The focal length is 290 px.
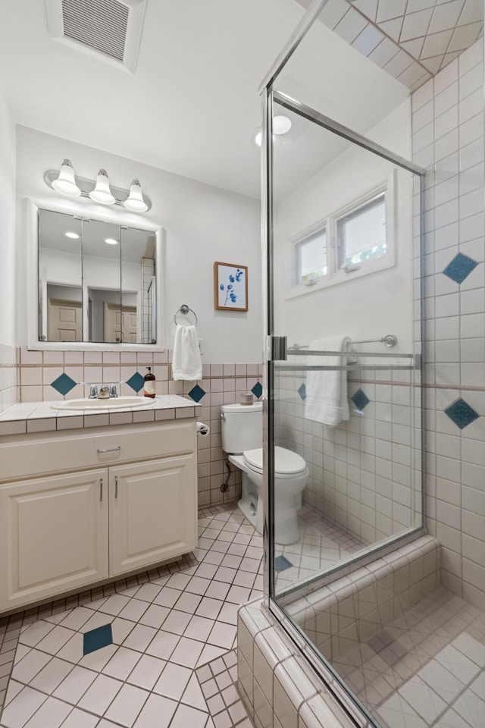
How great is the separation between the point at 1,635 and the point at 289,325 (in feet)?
5.27

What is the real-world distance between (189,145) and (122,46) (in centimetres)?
57

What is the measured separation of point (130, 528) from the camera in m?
1.34

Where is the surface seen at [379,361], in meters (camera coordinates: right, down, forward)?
(0.53, -0.01, 1.15)

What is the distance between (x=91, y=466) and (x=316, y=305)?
1159 mm

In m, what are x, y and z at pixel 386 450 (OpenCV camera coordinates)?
(0.56, 0.34, 1.14)

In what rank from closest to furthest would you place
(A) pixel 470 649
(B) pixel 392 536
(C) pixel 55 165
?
(A) pixel 470 649
(B) pixel 392 536
(C) pixel 55 165

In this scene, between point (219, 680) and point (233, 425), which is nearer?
point (219, 680)

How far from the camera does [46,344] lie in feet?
5.37

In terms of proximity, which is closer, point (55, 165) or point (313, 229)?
point (313, 229)

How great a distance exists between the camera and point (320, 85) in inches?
48.4

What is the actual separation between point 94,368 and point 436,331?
174 cm

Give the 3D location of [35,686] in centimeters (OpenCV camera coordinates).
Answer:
(-67, 104, 95)

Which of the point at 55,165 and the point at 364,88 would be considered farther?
the point at 55,165

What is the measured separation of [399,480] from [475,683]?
538mm

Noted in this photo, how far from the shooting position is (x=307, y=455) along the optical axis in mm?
1001

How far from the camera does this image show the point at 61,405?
147 centimetres

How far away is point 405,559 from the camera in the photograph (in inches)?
41.0

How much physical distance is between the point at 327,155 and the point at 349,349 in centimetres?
80

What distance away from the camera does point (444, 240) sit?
103 centimetres

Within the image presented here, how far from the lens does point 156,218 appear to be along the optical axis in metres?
1.96

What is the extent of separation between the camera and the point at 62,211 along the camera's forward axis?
5.56ft

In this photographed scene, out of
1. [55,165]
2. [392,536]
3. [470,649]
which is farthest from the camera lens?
[55,165]
